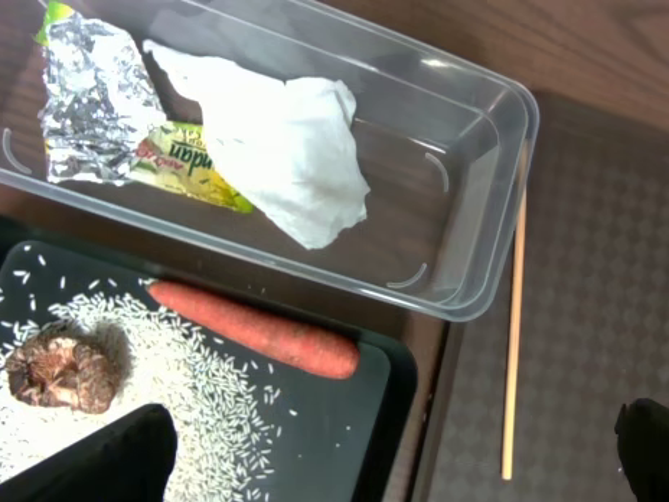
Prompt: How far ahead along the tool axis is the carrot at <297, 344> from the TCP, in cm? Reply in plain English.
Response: Along where the gripper points, the separation between its tips and the carrot at <297, 344> is 16.1 centimeters.

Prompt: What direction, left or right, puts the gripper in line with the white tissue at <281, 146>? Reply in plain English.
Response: In the photo, the white tissue at <281, 146> is found to the left of the gripper.

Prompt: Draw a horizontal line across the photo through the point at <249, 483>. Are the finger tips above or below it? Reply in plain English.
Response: In the photo, the finger tips are above the point at <249, 483>.

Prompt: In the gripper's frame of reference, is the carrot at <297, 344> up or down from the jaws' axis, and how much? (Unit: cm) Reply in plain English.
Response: The gripper's vertical error to the carrot at <297, 344>, expressed in its own frame, is 9.8 centimeters down.

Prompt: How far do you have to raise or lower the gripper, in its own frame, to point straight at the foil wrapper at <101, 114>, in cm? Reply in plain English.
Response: For the arm to point straight at the foil wrapper at <101, 114>, its up/down shift in the gripper's frame is 2.8 centimeters up.

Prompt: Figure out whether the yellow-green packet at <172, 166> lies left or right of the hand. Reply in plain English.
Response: In this image, the yellow-green packet at <172, 166> sits on the gripper's left.

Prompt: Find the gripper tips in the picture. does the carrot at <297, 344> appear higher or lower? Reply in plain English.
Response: The carrot at <297, 344> is higher in the picture.

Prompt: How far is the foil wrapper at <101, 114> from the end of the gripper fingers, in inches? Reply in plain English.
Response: From the fingertips, the distance to the foil wrapper at <101, 114> comes to 11.2 inches.

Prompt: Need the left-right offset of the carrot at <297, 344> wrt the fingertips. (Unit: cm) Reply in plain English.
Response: Taken left-right from the claw, the carrot at <297, 344> is located 6.1 centimeters left.

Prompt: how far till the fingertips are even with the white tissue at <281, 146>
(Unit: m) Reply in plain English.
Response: Counting only the direction the gripper points, the white tissue at <281, 146> is ahead of the jaw tips by 0.221 meters.

